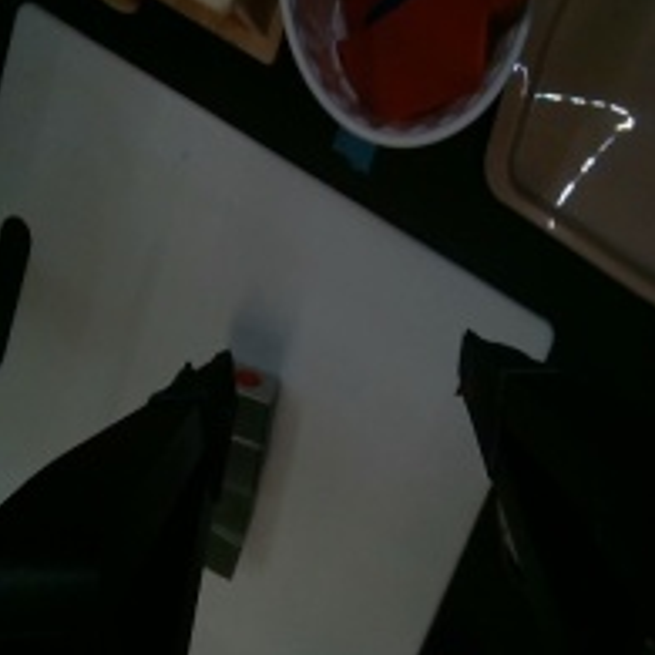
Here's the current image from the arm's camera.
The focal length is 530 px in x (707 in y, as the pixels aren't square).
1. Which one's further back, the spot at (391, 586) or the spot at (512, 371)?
the spot at (391, 586)
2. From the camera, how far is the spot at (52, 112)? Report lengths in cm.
around 34.3 centimetres
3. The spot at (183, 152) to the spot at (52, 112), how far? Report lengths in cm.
around 9.3 centimetres
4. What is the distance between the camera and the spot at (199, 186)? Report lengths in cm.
around 34.1 centimetres
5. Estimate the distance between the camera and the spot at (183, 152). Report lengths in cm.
around 33.8 centimetres
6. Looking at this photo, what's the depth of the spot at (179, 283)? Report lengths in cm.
around 35.8 centimetres
